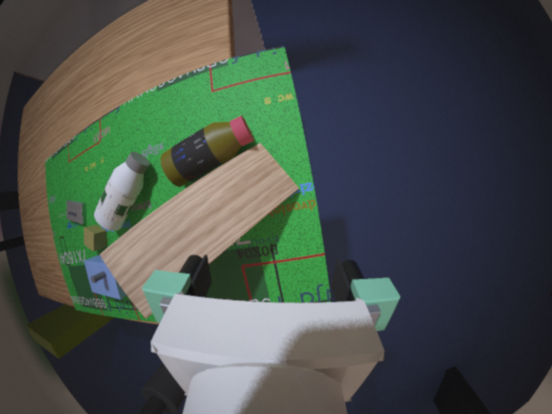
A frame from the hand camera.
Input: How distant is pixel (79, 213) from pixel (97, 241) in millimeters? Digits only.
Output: 78
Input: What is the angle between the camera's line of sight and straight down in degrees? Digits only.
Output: 8
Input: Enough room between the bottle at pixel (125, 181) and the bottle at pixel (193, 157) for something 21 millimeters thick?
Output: yes
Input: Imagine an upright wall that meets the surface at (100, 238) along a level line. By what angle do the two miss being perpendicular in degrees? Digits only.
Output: 90
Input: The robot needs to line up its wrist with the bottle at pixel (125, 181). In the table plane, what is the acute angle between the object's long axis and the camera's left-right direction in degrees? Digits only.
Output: 48
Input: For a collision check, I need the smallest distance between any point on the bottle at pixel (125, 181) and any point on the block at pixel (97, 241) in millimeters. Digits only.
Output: 40
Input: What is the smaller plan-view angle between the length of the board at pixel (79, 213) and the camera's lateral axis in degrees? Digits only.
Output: 6
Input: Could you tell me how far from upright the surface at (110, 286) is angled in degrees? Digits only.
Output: 90
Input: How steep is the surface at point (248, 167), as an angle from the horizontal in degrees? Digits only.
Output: 38
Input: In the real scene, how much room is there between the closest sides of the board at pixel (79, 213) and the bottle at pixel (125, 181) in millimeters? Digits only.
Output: 76
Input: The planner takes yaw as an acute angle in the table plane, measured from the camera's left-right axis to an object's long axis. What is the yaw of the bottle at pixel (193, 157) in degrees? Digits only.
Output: 24
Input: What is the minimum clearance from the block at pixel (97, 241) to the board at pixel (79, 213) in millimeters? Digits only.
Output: 32
